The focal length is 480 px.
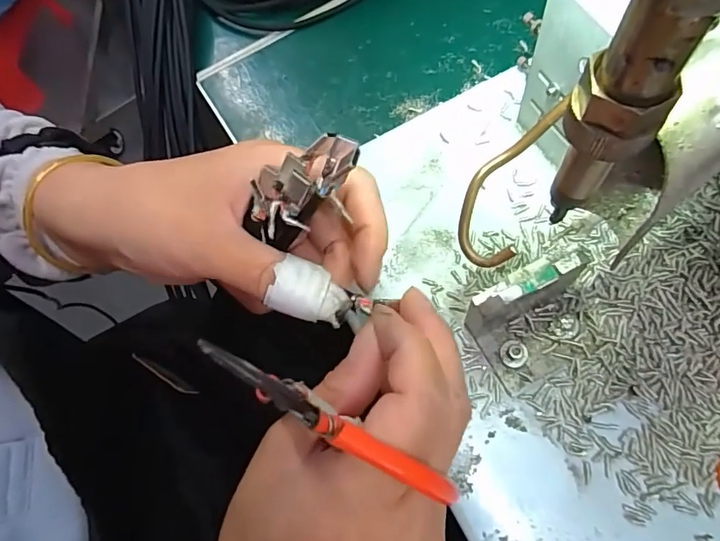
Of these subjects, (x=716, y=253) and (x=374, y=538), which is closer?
(x=374, y=538)

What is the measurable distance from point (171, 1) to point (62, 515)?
0.310 metres

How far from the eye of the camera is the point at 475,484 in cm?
19.9

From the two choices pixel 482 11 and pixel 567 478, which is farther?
pixel 482 11

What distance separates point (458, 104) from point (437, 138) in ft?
0.083

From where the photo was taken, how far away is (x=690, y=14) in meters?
0.071

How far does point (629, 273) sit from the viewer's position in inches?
8.70

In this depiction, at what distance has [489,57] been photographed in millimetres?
297

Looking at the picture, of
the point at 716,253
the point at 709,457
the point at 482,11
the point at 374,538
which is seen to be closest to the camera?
the point at 374,538

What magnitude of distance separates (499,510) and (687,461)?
0.266 feet

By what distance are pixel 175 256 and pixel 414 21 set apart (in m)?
0.237

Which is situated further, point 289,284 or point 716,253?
point 716,253

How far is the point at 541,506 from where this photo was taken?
19.3 centimetres

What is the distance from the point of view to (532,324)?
0.217 m

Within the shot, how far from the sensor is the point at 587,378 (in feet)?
0.679

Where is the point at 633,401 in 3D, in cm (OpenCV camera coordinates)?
(11.9, 5.7, 20.2)

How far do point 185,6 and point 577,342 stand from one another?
32.4cm

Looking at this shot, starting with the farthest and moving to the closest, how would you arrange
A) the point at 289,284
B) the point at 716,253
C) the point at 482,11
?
1. the point at 482,11
2. the point at 716,253
3. the point at 289,284

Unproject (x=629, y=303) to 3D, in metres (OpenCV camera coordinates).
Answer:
(0.125, 0.015, 0.215)

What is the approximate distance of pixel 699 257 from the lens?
21.8 centimetres

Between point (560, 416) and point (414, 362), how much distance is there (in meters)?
0.100

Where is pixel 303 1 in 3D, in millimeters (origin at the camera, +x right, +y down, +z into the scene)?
(-37, -178, 321)

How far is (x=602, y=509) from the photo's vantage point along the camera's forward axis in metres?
0.190
